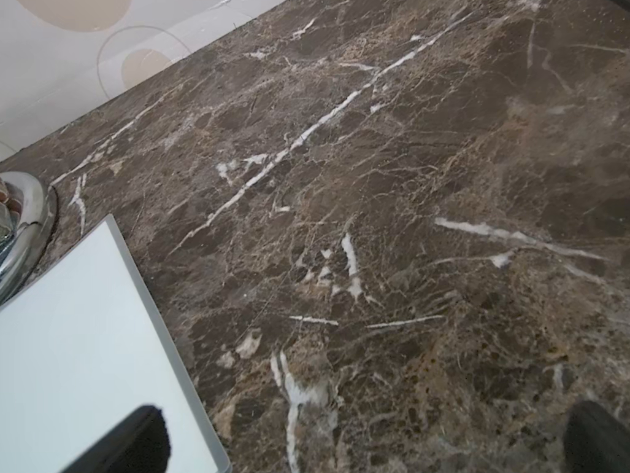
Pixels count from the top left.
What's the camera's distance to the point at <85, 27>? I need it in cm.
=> Around 43 centimeters.
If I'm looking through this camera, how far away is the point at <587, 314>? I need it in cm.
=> Looks like 18 centimeters.
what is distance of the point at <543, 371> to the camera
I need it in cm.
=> Approximately 18 centimeters.
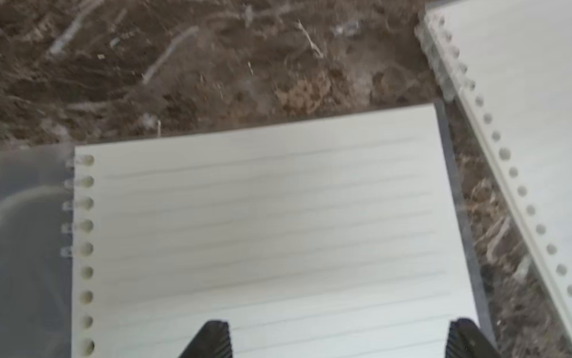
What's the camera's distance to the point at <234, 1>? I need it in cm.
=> Around 22 centimeters.
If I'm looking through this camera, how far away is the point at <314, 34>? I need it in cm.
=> Looks like 21 centimeters.
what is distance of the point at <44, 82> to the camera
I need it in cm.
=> Approximately 22 centimeters.
